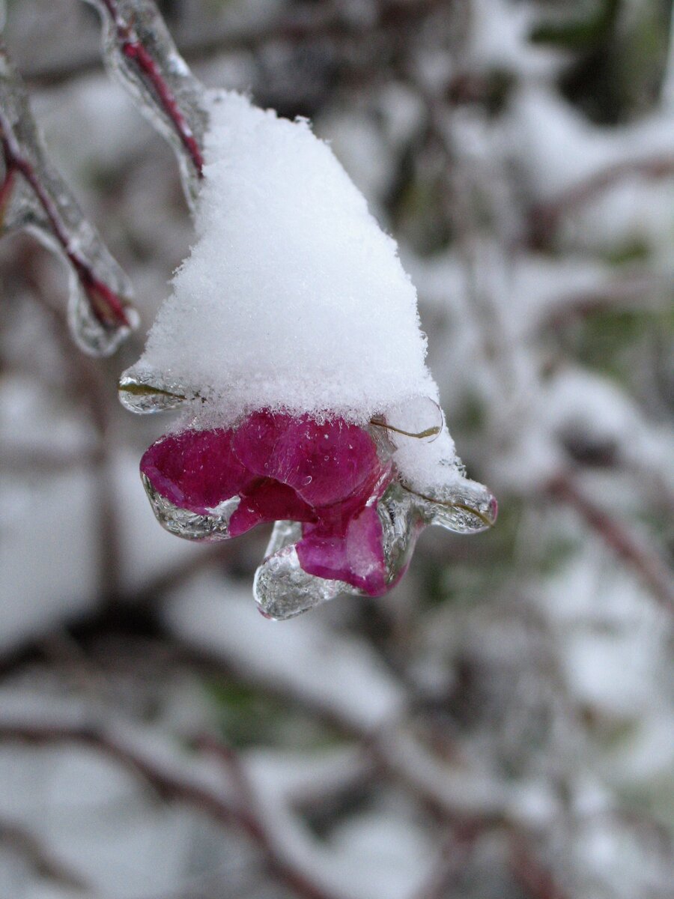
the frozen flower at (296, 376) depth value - 108 mm.
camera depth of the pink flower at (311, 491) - 111 mm.
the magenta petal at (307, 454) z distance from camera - 110 mm.
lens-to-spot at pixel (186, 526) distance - 114 mm.
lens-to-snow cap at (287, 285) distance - 110 mm.
